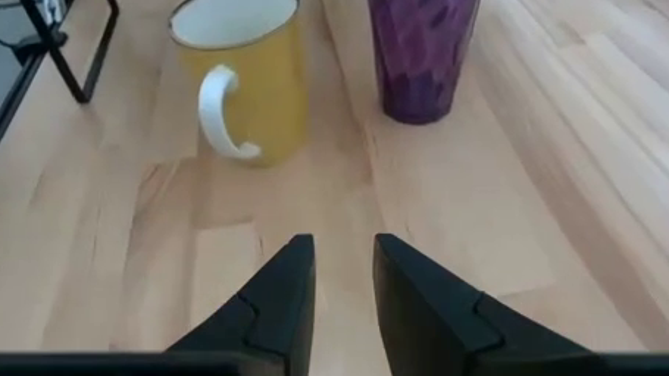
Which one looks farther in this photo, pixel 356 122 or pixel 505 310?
pixel 356 122

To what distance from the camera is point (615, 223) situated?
0.33 metres

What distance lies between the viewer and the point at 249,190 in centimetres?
37.0

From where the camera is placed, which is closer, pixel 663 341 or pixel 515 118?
pixel 663 341

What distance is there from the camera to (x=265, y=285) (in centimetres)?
7.8

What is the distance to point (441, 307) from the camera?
2.93 inches

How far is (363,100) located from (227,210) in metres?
0.17

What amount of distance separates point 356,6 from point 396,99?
0.22 m

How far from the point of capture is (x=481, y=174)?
0.36 metres

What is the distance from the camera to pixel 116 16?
597 mm

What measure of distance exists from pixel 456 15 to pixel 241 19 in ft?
0.52

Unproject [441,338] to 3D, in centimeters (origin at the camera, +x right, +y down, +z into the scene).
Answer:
(1.6, 2.3, 7.4)

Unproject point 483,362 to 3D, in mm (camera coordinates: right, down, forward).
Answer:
(19, 22, 63)

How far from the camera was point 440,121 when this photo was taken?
0.41 meters

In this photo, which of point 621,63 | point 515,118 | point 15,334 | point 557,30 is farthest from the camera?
point 557,30

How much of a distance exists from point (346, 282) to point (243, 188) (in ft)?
0.38

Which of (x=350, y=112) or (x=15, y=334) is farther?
(x=350, y=112)

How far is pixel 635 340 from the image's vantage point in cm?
27.3

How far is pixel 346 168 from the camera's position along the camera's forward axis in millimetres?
378

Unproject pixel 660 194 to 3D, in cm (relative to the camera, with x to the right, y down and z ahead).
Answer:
(22.3, 0.4, 34.0)

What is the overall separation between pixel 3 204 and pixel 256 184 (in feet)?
0.70

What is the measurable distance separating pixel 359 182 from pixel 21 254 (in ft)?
0.84

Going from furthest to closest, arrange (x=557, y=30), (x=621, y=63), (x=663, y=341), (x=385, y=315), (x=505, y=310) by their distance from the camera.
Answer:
(x=557, y=30)
(x=621, y=63)
(x=663, y=341)
(x=385, y=315)
(x=505, y=310)
